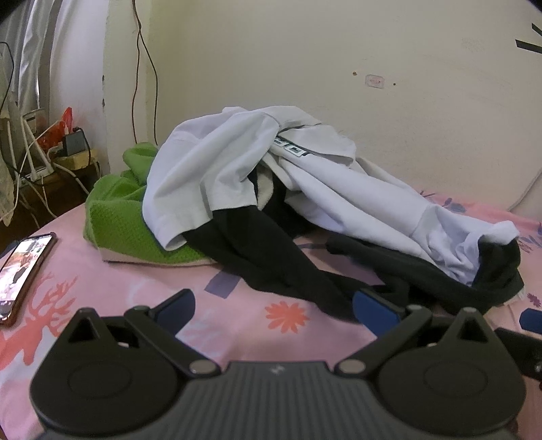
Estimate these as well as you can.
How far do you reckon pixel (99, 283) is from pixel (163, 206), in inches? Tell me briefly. About 4.0 inches apart.
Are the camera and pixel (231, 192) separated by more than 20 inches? No
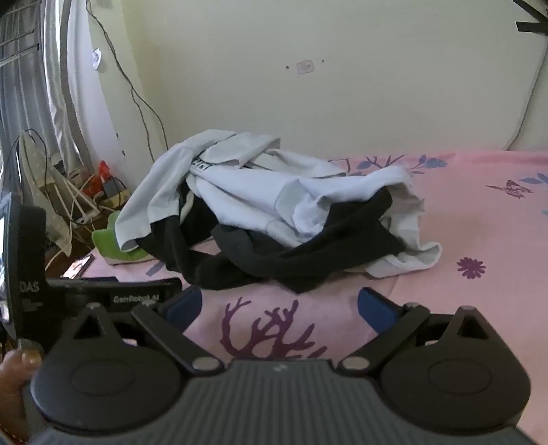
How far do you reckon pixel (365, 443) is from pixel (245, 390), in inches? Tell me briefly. About 1.1 inches apart.
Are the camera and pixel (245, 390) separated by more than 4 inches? No
